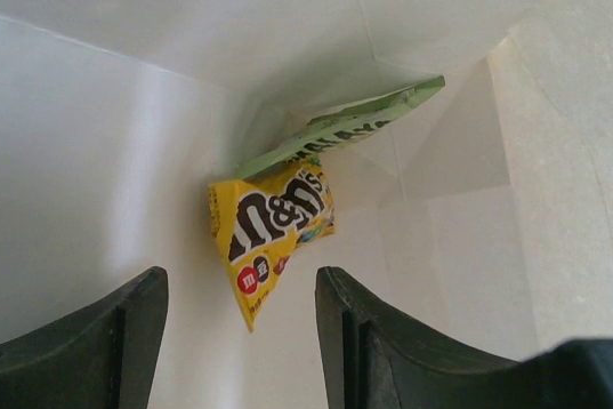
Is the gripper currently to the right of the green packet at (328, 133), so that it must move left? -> no
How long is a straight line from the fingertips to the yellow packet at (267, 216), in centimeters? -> 4.9 centimeters
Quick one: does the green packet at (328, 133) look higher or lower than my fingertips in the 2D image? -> higher
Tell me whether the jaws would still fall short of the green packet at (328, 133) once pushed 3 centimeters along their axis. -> yes
